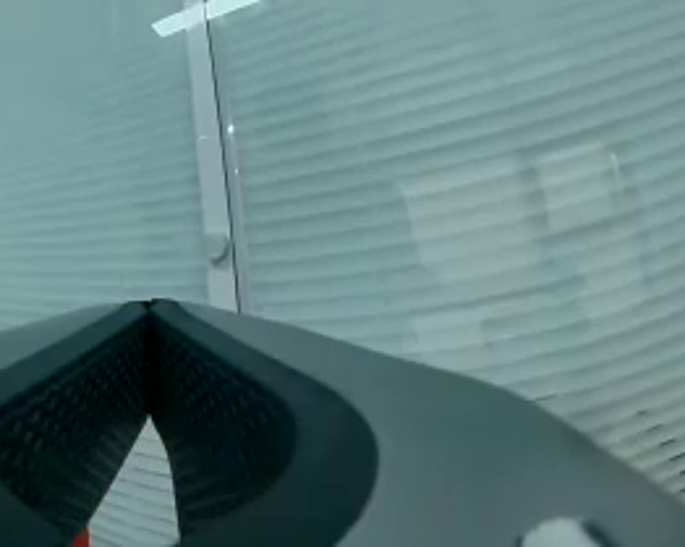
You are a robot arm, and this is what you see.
The spot at pixel 508,3 — depth (m)? Answer: 0.407 m.
What's the depth of the spot at pixel 335,215 in this frame (m)? Answer: 0.449 m.
How far off is the spot at pixel 220,145 from whoever took this picture (m)? Answer: 0.443 m.
Length of the straight line joining the spot at pixel 377,289 and the spot at pixel 516,171 (m)? Answer: 0.183 m.
For this image, determine the depth of the spot at pixel 516,171. Give it in m. Answer: 0.427 m.
How far are the spot at pixel 508,3 and the spot at pixel 171,239 from each other (m)? Answer: 0.494 m.
Depth of the spot at pixel 139,234 from the viewer (m)? Answer: 0.481 m.
Give me the range from the camera to the spot at pixel 377,289. Give it in m. Answer: 0.451 m.
